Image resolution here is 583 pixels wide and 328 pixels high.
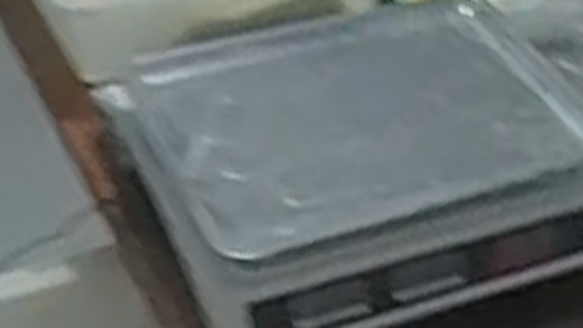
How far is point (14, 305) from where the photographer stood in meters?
1.24

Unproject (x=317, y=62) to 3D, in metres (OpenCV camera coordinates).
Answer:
(0.022, -0.085, 1.085)

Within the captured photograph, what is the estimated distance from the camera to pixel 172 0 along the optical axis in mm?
1206

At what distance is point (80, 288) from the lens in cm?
127.0

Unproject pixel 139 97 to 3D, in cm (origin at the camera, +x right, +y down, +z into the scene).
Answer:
(-12.2, -5.4, 105.5)

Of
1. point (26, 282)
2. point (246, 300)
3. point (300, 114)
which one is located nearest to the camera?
point (246, 300)

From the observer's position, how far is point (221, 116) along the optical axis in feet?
3.38

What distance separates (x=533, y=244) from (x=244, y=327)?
24.3 cm

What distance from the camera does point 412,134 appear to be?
1.03 meters

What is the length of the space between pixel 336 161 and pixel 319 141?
28mm

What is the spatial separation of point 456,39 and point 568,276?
22.8 centimetres

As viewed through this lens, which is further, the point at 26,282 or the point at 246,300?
the point at 26,282

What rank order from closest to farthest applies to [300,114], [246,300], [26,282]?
[246,300] → [300,114] → [26,282]

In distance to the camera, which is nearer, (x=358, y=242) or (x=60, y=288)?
(x=358, y=242)

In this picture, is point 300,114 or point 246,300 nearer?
point 246,300

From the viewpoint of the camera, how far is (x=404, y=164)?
0.97 meters

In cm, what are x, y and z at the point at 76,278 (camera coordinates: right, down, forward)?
(-20.7, 11.1, 126.5)

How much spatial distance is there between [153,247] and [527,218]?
1.017ft

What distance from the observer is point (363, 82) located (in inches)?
42.38

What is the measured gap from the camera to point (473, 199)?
3.164ft

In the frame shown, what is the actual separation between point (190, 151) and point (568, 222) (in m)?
0.30

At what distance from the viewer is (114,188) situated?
1096 mm

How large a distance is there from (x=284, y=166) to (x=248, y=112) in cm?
7.0
